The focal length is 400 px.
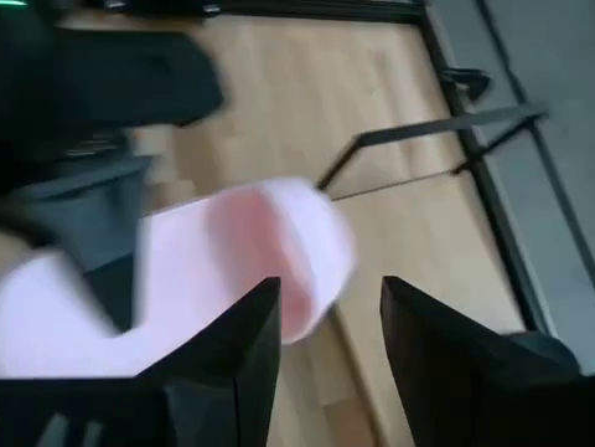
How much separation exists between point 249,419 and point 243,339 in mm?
13

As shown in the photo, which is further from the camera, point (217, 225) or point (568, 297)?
point (568, 297)

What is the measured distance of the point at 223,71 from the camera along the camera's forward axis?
0.481m

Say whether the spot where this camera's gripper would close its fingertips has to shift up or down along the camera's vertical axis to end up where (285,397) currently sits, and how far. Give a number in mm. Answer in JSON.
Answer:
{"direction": "down", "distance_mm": 153}

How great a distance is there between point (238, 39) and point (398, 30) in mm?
245

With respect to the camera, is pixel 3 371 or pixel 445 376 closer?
pixel 445 376

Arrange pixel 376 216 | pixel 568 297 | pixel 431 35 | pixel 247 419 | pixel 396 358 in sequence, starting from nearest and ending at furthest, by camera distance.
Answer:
pixel 247 419 → pixel 396 358 → pixel 376 216 → pixel 431 35 → pixel 568 297

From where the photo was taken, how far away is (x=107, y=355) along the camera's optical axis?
16.2 cm

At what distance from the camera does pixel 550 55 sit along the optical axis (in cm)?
210.9

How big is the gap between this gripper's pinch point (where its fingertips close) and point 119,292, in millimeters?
102

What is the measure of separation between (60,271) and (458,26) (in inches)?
88.15

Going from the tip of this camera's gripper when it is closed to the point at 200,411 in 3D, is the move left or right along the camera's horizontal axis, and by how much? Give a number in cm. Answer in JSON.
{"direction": "left", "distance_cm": 2.1}

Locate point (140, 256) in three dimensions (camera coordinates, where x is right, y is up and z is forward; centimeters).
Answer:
(-6.7, -1.4, 17.3)

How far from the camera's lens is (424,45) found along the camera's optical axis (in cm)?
59.7

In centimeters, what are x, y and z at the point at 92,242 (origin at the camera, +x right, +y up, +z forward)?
(-8.1, -0.8, 15.9)

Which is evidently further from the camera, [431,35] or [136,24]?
[431,35]

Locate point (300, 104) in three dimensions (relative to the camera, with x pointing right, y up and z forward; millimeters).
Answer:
(4, 146, 497)

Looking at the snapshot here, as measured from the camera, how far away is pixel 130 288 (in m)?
0.169

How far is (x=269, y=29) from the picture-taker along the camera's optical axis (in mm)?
521

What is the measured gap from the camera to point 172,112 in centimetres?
15.2

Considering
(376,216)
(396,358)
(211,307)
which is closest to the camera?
(396,358)

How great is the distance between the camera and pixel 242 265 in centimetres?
20.9

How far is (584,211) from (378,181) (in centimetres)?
178.5

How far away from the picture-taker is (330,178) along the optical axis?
0.337m

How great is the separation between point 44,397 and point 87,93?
0.443 feet

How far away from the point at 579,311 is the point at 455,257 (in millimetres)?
1579

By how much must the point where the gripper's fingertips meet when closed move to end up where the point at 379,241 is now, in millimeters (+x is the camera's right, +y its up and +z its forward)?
(73, 0, 304)
